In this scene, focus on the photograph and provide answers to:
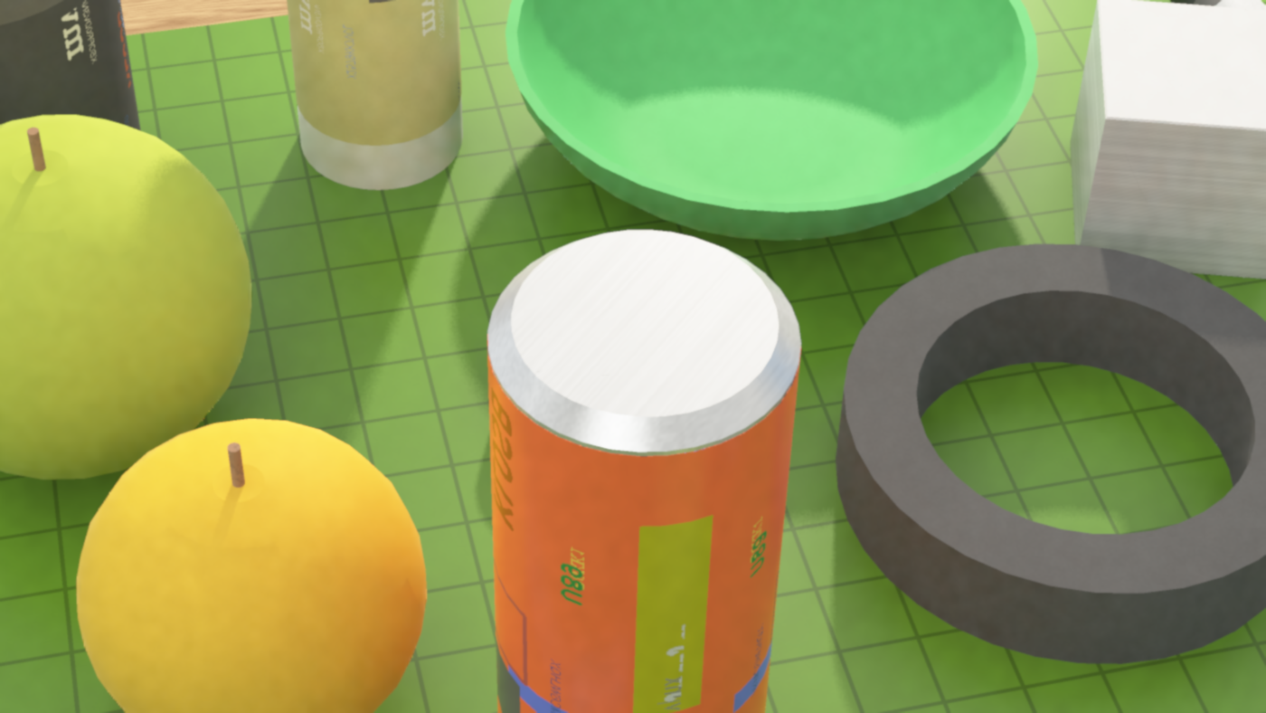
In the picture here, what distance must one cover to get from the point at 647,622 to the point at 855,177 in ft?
0.78

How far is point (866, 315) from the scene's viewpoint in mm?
608

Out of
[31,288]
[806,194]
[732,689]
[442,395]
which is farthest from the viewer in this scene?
[806,194]

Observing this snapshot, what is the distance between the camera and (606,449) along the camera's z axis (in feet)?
1.30

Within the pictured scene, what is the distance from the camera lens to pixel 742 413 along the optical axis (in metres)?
0.40

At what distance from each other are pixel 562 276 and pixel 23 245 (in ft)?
0.49

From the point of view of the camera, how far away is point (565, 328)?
410 mm

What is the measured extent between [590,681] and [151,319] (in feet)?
0.46

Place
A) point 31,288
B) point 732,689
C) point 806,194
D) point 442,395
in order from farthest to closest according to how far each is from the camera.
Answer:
1. point 806,194
2. point 442,395
3. point 31,288
4. point 732,689

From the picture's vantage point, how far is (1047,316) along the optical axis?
0.59 meters

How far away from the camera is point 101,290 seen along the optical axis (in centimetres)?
51.4

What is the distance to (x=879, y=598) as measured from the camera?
544 mm

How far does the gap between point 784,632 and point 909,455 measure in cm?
4.8

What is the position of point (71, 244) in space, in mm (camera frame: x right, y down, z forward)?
(-117, -23, 514)

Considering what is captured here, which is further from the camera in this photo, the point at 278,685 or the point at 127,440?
the point at 127,440

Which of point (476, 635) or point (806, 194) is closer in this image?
point (476, 635)

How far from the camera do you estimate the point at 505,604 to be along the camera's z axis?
448 millimetres

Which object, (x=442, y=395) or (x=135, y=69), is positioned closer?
(x=442, y=395)

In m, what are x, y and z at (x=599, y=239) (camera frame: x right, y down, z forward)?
(-0.006, -0.020, 0.426)

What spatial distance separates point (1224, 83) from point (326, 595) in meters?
0.27

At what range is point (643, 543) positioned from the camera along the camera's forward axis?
1.353 ft

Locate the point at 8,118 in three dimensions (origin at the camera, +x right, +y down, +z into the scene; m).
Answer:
(-0.147, -0.056, 0.578)

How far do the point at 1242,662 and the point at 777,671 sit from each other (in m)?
0.10
